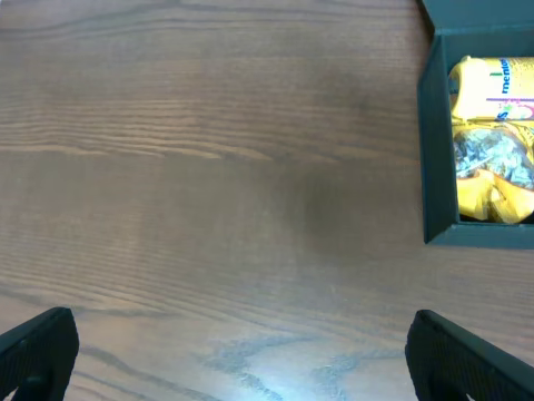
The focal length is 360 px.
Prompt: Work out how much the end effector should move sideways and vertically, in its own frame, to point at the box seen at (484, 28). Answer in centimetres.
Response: Go 21.8 centimetres right and 7.0 centimetres up.

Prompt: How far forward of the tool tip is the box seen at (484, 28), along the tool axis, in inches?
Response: About 11.1 inches, forward only.

